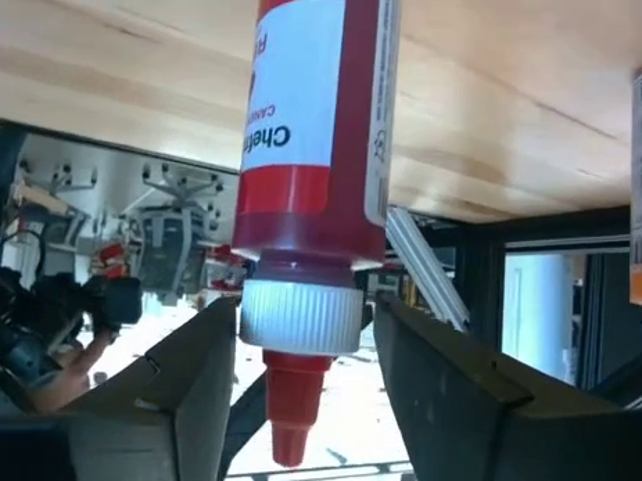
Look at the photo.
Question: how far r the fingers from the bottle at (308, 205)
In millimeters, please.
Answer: 33

